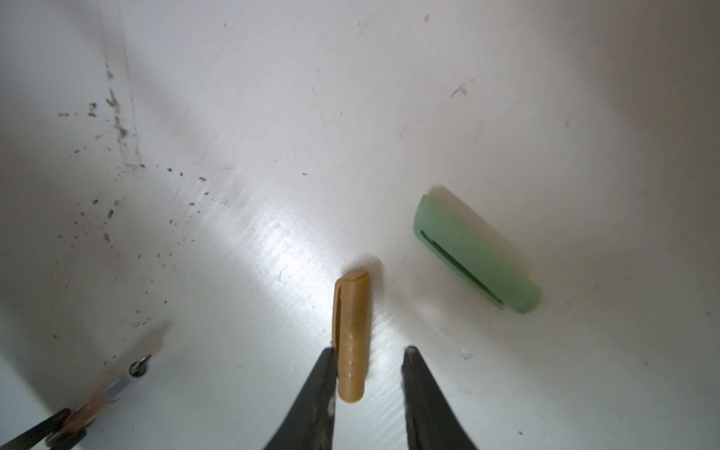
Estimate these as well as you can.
Measuring horizontal pixel position from the image's left edge, is the tan-brown cap at pixel (x=351, y=335) farther from that edge than the pale green cap at pixel (x=475, y=257)?
no
In the horizontal range covered by the pale green cap at pixel (x=475, y=257) and the tan-brown cap at pixel (x=351, y=335), is the tan-brown cap at pixel (x=351, y=335) at the left or right end?
left
